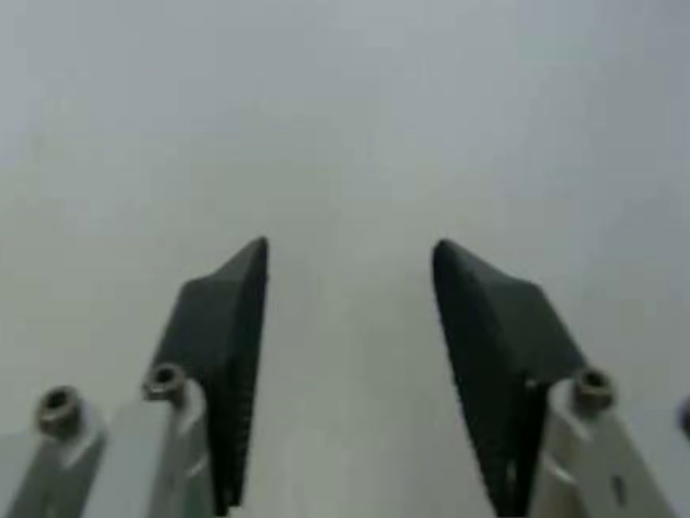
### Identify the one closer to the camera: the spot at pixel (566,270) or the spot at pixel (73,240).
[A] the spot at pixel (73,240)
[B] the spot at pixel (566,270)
A

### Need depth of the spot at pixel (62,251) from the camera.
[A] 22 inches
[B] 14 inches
B

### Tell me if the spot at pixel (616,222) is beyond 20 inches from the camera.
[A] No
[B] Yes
A

